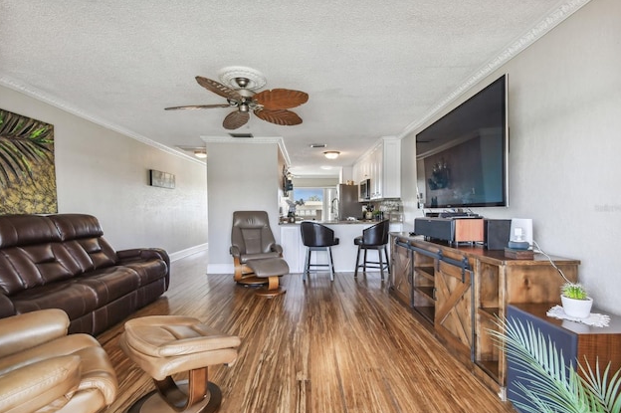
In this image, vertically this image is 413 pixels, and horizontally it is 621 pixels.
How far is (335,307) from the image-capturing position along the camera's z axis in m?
3.21

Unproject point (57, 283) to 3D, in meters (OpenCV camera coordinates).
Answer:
(-2.33, 0.71, 2.56)

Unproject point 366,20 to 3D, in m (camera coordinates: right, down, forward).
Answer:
(0.39, -1.29, 1.93)

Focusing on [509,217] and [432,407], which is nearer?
[432,407]

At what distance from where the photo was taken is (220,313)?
3.05 m

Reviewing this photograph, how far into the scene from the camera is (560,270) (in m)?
1.68

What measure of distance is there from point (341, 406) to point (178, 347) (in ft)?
3.21

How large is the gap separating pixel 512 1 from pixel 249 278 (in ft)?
13.1

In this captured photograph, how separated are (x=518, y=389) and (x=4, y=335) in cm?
264

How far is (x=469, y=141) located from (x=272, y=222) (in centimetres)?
350

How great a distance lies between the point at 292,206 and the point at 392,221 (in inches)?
89.6

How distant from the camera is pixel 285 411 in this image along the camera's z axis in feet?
5.15

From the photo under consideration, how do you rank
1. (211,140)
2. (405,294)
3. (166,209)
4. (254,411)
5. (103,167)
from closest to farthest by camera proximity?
(254,411)
(405,294)
(103,167)
(211,140)
(166,209)

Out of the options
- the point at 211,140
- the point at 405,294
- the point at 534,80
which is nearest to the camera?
the point at 534,80

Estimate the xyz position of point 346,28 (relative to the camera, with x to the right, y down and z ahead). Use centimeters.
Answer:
(26, -129, 202)

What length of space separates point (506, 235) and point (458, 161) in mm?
799

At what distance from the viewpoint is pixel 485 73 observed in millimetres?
2607

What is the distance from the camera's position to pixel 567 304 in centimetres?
142

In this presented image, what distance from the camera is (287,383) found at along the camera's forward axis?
182cm

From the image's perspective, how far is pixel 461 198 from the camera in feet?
8.24

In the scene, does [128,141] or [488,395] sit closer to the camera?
[488,395]

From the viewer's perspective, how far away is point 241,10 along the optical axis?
1836mm

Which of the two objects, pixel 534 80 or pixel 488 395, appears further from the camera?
pixel 534 80
